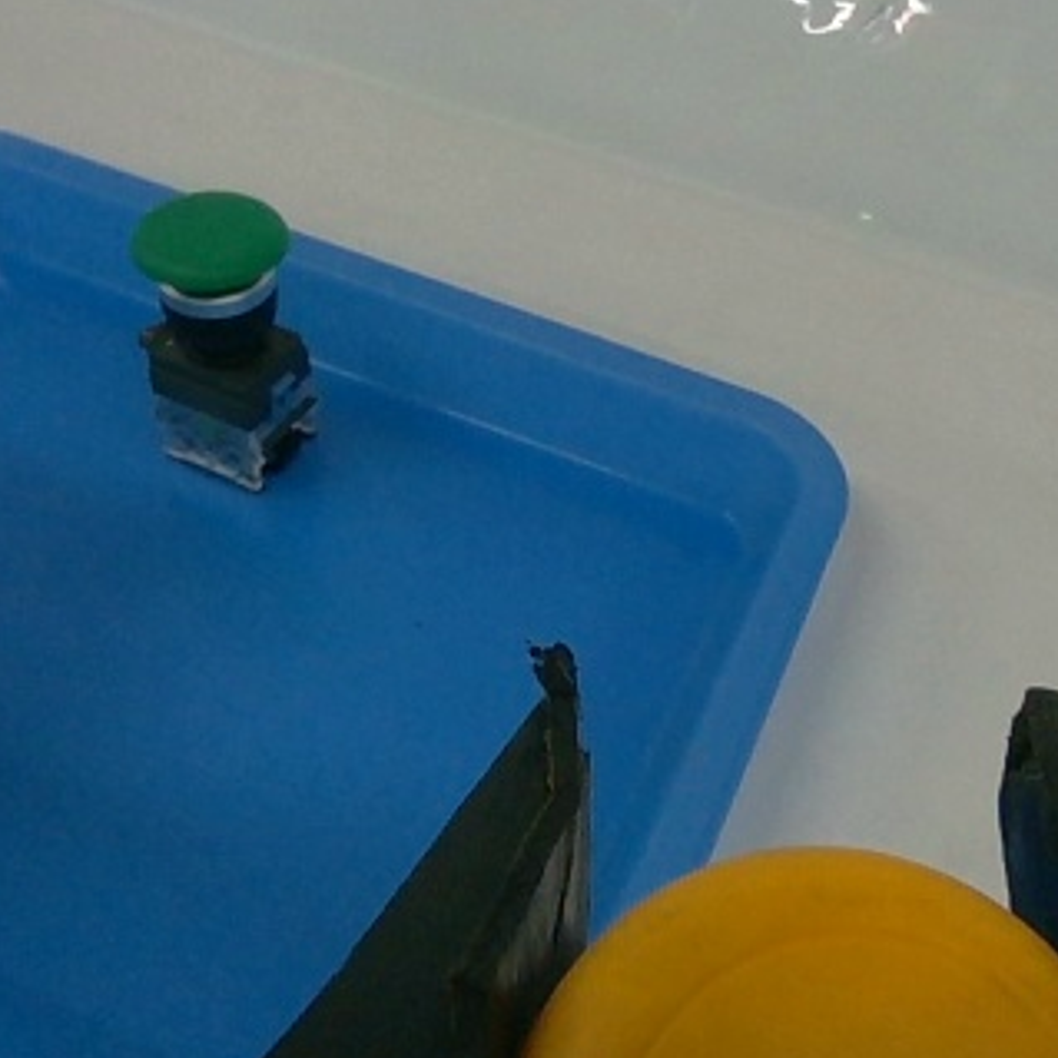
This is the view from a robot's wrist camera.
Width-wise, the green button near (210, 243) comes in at 1.5 in.
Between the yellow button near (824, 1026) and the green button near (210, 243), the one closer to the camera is the yellow button.
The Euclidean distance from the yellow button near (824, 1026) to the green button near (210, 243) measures 11.6 in.
